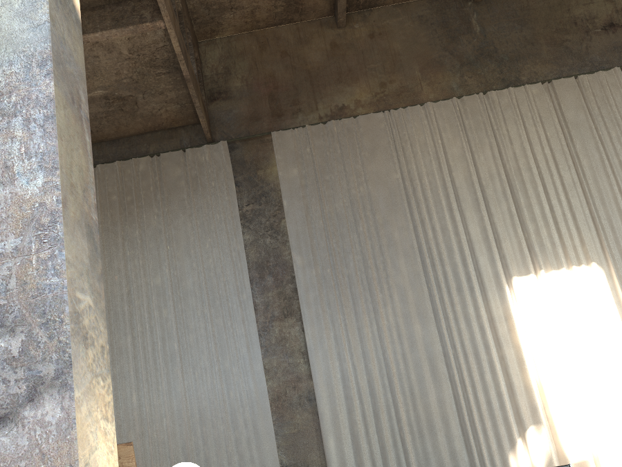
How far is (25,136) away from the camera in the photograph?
3.71 meters

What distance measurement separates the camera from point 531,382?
441 inches

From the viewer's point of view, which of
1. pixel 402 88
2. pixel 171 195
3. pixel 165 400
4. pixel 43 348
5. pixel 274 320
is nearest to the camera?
pixel 43 348

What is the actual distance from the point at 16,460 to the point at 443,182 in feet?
36.6

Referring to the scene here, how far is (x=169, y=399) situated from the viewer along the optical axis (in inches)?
445

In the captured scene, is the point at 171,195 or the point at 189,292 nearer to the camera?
the point at 189,292

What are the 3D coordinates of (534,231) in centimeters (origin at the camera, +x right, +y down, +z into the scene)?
(449, -3, 1250)

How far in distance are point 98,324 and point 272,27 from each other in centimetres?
1252

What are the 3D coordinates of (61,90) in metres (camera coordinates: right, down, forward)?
(-1.59, -0.90, 4.00)

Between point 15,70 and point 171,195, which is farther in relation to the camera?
point 171,195

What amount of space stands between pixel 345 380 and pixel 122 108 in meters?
7.28

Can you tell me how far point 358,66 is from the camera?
14470 mm

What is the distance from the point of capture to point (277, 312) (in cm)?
1213

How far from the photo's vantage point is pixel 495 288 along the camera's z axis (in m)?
12.0

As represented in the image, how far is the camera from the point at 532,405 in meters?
11.0

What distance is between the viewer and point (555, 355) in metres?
11.4

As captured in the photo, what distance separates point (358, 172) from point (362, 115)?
1376mm

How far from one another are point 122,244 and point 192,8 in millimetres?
5454

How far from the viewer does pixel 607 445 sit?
10.7 metres

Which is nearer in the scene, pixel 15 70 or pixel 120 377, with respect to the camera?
pixel 15 70

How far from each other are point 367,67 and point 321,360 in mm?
6875

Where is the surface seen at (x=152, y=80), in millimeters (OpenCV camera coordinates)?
(-3152, -2992, 12534)

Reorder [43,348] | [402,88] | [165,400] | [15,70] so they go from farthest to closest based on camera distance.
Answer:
[402,88], [165,400], [15,70], [43,348]
